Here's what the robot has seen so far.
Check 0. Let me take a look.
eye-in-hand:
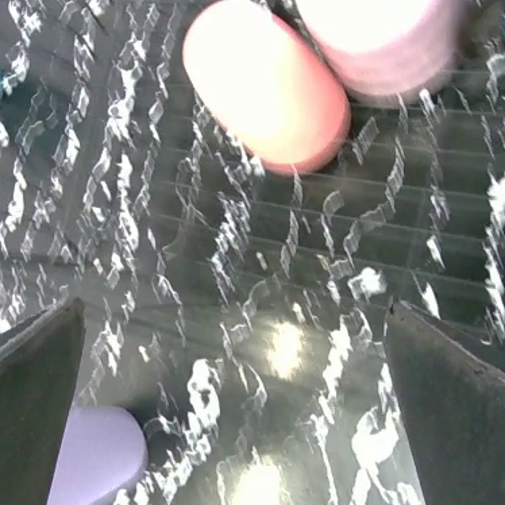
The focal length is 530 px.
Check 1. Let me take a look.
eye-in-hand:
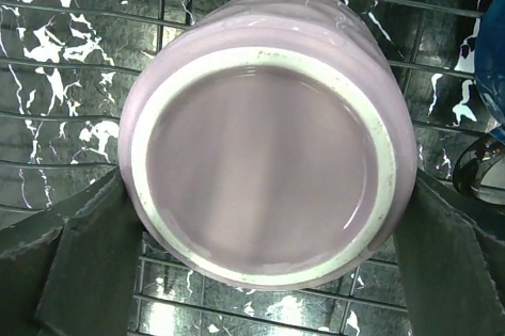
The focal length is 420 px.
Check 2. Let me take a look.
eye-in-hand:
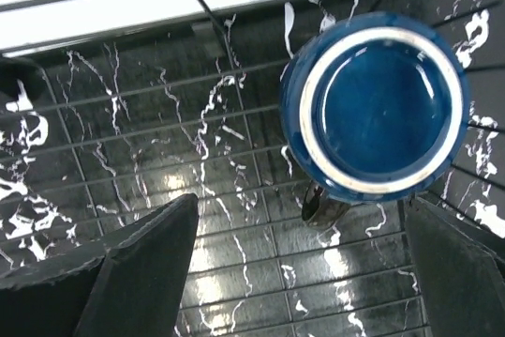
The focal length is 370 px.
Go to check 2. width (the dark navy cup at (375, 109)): 81 mm
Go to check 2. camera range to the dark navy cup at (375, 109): 158 mm
